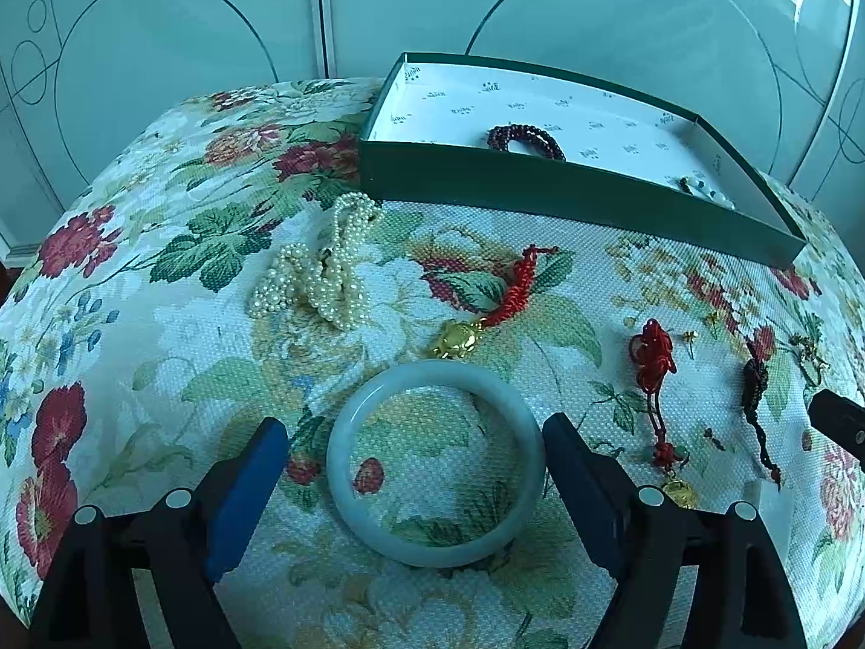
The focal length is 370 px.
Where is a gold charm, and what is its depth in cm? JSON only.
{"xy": [459, 337], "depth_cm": 13.7}
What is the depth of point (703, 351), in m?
0.14
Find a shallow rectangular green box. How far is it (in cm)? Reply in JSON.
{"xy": [627, 144], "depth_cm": 25.9}
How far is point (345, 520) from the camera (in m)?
0.10
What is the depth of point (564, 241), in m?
0.18
